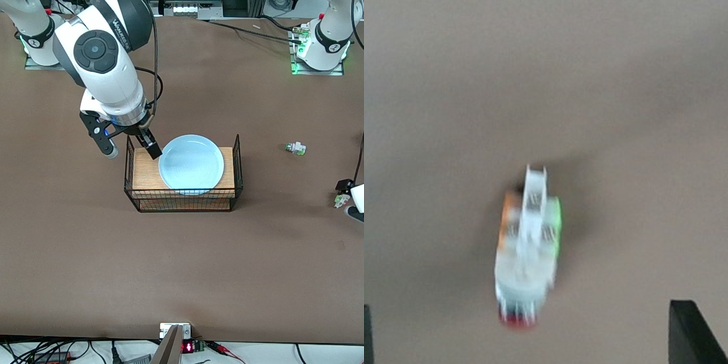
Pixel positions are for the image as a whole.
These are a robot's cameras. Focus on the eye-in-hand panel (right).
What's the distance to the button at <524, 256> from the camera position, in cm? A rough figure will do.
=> 26 centimetres
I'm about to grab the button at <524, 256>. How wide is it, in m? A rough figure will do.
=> 0.03 metres
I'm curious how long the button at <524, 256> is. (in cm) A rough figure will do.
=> 9 centimetres
